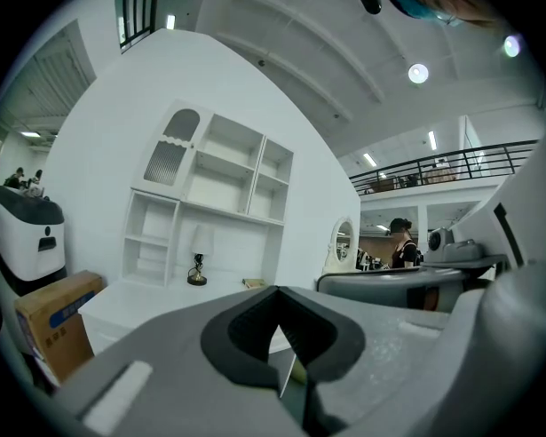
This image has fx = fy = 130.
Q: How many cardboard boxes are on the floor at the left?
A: One.
Q: Camera distance of the surface at [375, 193]? Report lengths in metres.
A: 3.34 metres
Q: Between the surface at [399, 183] and the surface at [192, 194], which is further from where the shot was taken?
A: The surface at [399, 183]
Q: Please report the distance between the lens and the spot at [197, 274]. Report lengths in metres.
A: 0.77 metres
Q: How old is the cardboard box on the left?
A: Can't tell from the photo.
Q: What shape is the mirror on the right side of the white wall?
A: The mirror is oval.
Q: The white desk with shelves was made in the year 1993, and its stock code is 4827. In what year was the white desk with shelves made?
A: The white desk with shelves was made in 1993.
